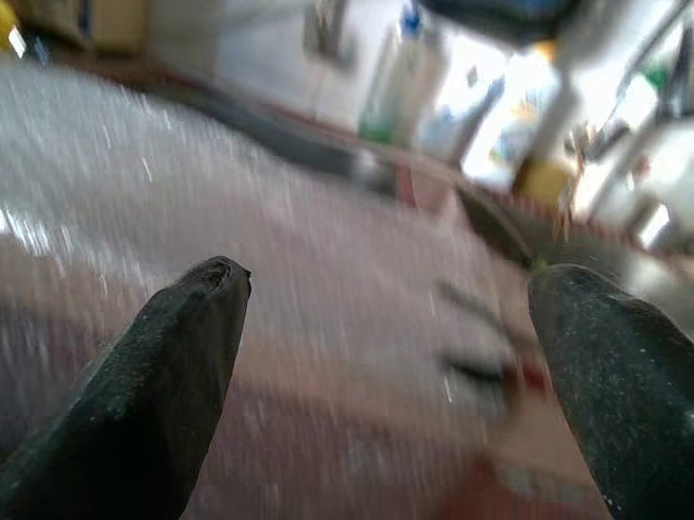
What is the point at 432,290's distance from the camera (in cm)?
29.0

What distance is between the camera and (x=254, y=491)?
0.32 m

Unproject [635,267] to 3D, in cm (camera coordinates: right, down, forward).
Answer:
(48.2, 2.5, 71.2)

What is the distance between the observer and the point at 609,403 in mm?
72

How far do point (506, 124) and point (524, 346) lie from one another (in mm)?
479

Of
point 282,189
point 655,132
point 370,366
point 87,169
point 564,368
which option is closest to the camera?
point 564,368

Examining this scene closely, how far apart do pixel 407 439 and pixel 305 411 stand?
65 mm

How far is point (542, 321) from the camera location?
98 mm

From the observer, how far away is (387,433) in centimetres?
26.4

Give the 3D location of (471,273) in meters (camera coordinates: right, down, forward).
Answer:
(0.097, 0.017, 0.335)

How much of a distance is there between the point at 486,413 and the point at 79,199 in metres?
0.27

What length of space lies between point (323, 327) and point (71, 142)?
0.708ft

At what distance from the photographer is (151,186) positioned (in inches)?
11.07

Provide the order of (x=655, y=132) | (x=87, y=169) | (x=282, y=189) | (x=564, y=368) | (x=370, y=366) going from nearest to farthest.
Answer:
1. (x=564, y=368)
2. (x=370, y=366)
3. (x=87, y=169)
4. (x=282, y=189)
5. (x=655, y=132)

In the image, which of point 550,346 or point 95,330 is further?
point 95,330

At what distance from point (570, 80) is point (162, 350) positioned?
0.81 m

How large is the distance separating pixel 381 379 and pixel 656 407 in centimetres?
19.1

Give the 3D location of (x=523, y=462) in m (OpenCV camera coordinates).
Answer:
(0.120, 0.142, 0.289)

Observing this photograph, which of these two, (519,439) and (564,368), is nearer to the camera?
(564,368)

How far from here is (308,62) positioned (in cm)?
73.8

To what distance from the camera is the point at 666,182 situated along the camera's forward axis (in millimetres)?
694

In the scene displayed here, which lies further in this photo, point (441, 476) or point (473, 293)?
point (473, 293)

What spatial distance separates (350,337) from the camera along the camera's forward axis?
248 mm
